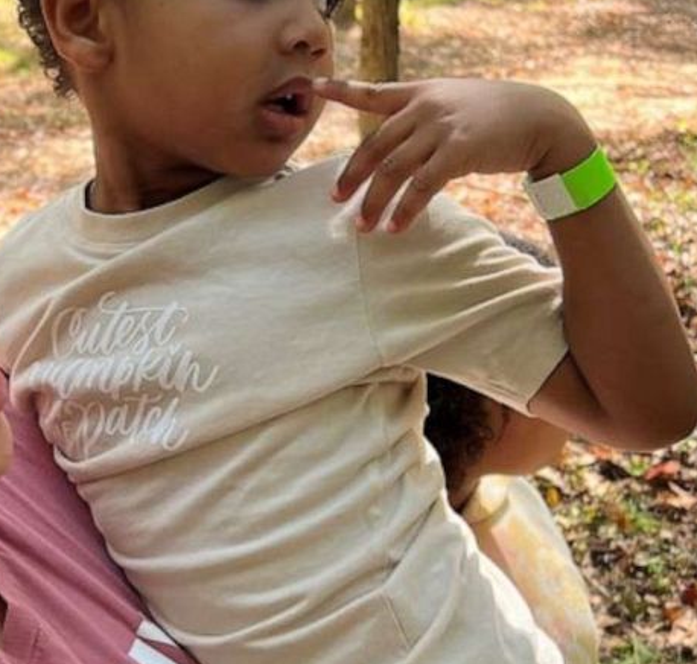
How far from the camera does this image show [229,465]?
4.70 feet

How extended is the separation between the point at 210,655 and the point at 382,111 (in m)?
0.61

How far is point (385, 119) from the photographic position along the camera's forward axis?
150cm

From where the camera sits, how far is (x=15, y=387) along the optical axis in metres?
1.62

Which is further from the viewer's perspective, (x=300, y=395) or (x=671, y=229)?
(x=671, y=229)

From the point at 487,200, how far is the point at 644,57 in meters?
9.01

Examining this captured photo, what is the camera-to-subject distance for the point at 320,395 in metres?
1.42

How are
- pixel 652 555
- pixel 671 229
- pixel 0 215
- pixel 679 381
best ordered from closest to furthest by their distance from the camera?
pixel 679 381 → pixel 652 555 → pixel 671 229 → pixel 0 215

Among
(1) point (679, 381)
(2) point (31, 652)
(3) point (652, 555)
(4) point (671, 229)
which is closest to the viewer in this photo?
(2) point (31, 652)

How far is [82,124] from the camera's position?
12.1 m

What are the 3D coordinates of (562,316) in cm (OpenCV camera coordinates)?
(23, -1, 145)

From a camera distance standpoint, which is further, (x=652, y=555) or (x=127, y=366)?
(x=652, y=555)

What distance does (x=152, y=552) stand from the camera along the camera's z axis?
4.82 ft

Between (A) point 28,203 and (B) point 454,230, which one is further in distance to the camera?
(A) point 28,203

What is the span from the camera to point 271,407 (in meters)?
1.41

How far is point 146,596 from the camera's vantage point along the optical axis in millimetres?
1477

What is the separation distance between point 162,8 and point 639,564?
3.66 metres

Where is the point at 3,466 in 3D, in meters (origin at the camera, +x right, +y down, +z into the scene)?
(-0.32, 0.12, 1.20)

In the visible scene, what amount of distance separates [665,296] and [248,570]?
0.54 meters

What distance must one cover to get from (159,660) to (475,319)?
498 mm

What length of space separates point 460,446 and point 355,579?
46cm

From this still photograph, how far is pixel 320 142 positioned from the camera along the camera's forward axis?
11.0m

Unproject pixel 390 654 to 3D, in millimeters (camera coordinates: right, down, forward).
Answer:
(46, 345, 1401)
